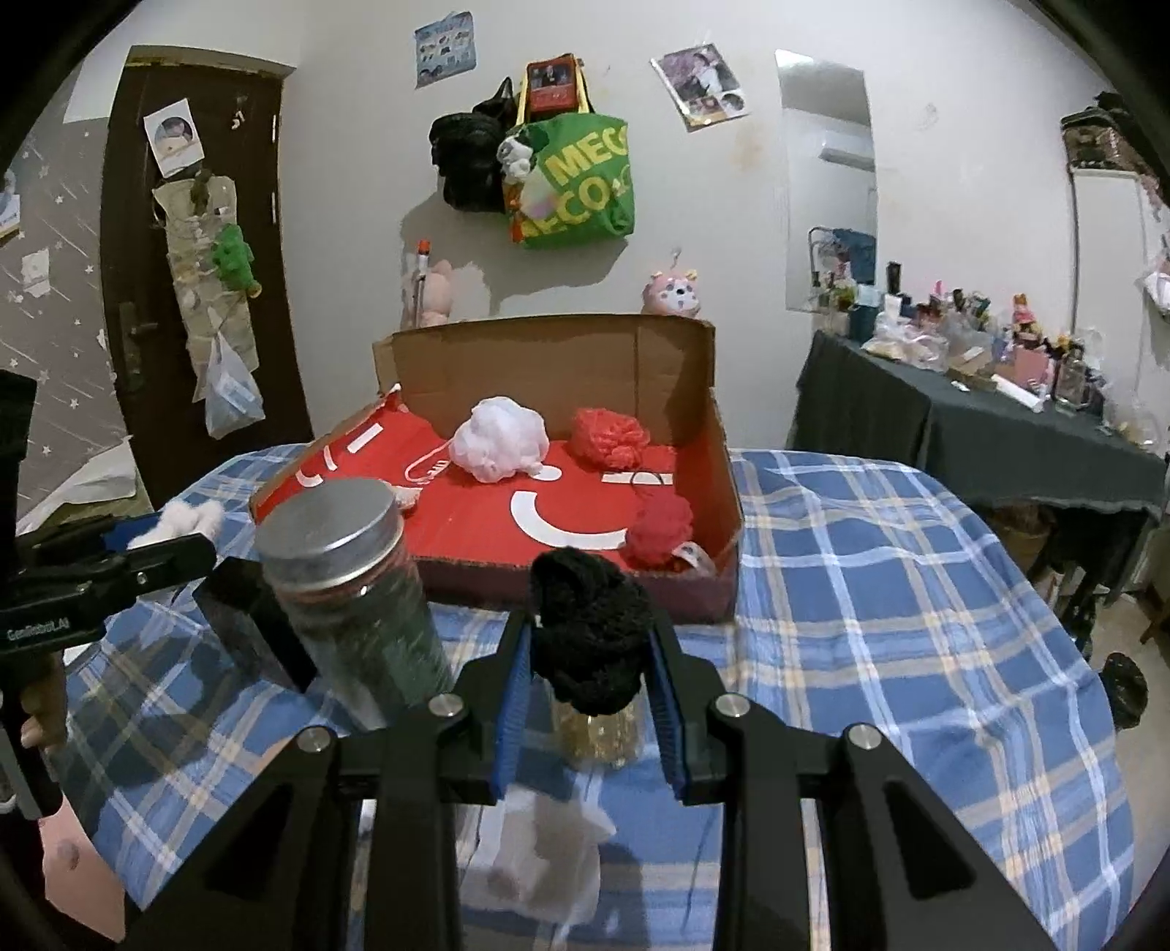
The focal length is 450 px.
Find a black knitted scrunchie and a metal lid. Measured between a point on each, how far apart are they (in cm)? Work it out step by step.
Black knitted scrunchie: at (591, 641), depth ≈ 9.7 cm
Metal lid: at (330, 532), depth ≈ 12.8 cm
Gap across the image ≈ 8.6 cm
Depth gap = 12.8 − 9.7 = 3.1 cm
Total distance = √(gap across the image² + depth gap²) = √(8.6² + 3.1²) = 9.1 cm
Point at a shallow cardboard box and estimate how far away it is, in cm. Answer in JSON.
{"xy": [648, 368], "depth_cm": 43.4}
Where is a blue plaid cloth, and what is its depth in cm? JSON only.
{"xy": [883, 606], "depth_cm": 24.9}
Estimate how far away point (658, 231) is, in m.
1.079
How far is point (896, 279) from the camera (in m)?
0.987
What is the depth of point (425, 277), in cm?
114.7
